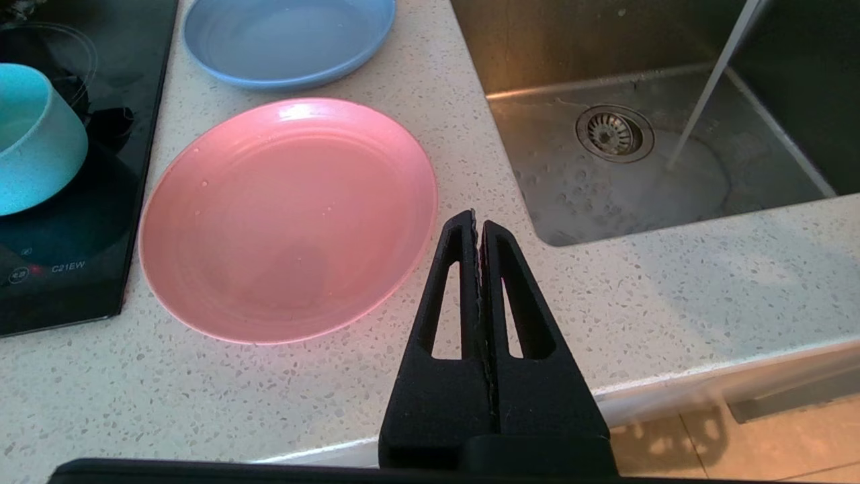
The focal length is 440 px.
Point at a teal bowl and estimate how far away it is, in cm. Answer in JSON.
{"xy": [37, 154], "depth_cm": 29.2}
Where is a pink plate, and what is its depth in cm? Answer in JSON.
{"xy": [289, 218], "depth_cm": 31.6}
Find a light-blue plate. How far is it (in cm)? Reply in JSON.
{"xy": [289, 40], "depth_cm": 42.8}
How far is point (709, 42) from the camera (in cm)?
70.2
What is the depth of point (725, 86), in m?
0.72
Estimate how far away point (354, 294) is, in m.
0.28
